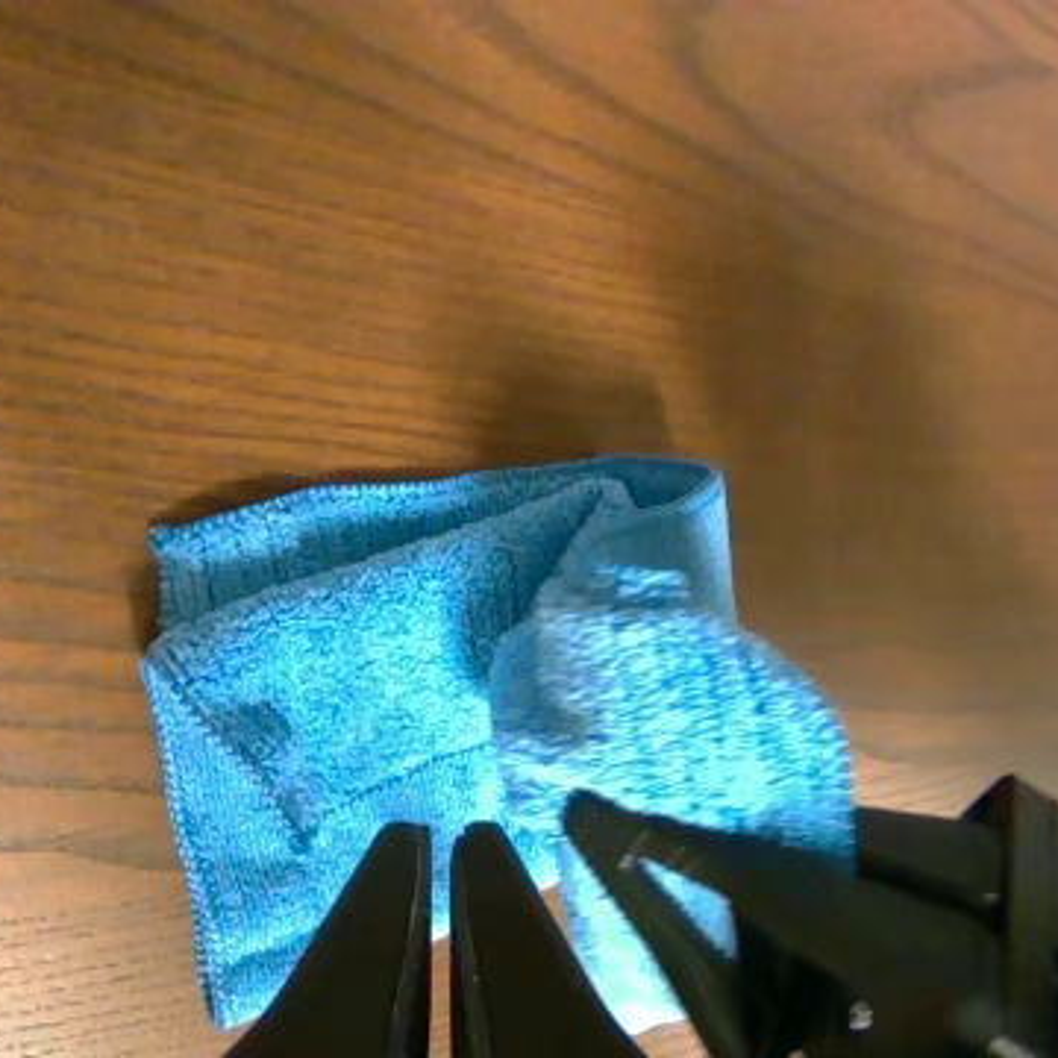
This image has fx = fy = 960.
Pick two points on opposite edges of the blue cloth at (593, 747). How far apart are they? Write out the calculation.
Real size ≈ 14.2 cm
Endpoints: (167, 788), (834, 724)
Size in pixels = √((834 - 167)² + (788 - 724)²) = 670 px
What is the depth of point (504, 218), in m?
0.263
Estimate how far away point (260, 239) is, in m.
0.230
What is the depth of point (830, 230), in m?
0.329
